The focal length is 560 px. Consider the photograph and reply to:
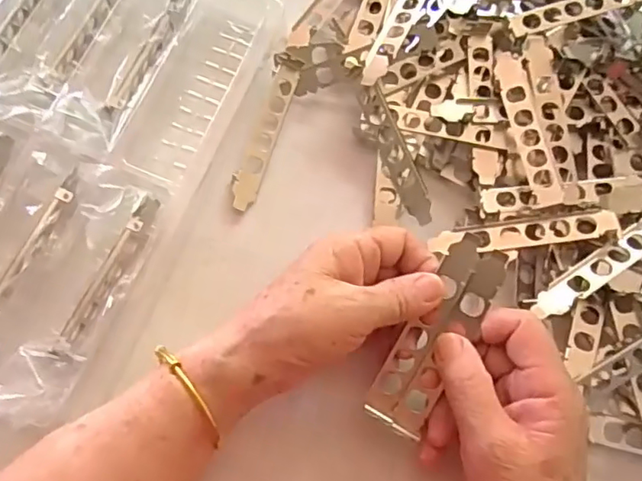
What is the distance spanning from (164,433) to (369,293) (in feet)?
0.429

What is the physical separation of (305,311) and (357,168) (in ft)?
0.506

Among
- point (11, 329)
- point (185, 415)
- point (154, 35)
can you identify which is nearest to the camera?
point (185, 415)

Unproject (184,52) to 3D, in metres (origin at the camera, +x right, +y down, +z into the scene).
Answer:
(-0.105, -0.144, 0.422)

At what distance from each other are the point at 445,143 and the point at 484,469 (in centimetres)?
22.9

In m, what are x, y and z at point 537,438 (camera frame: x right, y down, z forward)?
(0.109, 0.101, 0.301)

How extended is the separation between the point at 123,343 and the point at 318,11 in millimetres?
293

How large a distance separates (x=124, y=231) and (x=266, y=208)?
100mm

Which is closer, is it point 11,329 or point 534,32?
point 11,329

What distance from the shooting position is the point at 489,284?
13.24 inches

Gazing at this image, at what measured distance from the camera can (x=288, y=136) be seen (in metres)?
0.419

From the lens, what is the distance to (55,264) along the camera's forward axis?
350 millimetres

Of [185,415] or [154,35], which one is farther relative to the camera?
[154,35]

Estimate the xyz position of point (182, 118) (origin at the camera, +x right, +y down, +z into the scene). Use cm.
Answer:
(-10.4, -9.1, 41.0)

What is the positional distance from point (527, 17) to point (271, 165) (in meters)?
0.216

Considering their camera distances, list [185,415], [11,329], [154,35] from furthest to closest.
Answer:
1. [154,35]
2. [11,329]
3. [185,415]

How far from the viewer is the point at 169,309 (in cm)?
37.1

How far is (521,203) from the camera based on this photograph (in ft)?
1.305

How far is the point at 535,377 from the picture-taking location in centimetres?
31.5

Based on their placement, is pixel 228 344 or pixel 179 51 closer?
pixel 228 344

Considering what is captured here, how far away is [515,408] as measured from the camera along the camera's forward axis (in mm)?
319

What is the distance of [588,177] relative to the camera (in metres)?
0.410

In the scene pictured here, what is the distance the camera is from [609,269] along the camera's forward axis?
37.5cm
